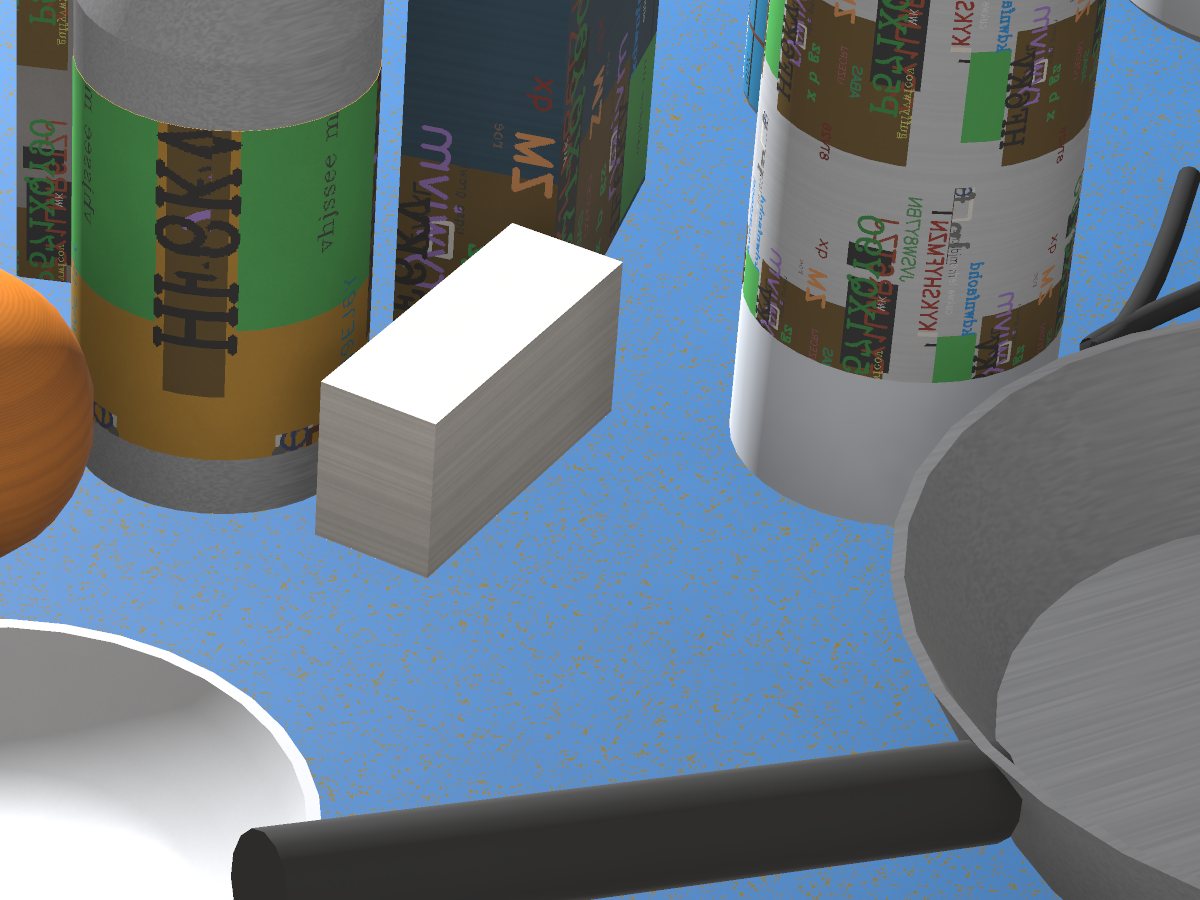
The depth at the block @ (466, 399) is 1147 millimeters.
The camera is separated from the point at (883, 143) by 1135 millimeters.
The point at (160, 231) lies at roughly 1137 millimeters from the camera.
In camera coordinates, the point at (445, 532) has a depth of 1161 millimeters.
From the viewpoint of this photo, the point at (750, 101) is 1341 millimeters away.
In the depth comparison of the point at (806, 765) and the point at (1154, 437), the closer one is the point at (806, 765).
By my estimate, the point at (50, 280) is 1256 millimeters from the camera.
Straight-line distance, the block @ (466, 399) to the point at (806, 765): 161 millimeters.
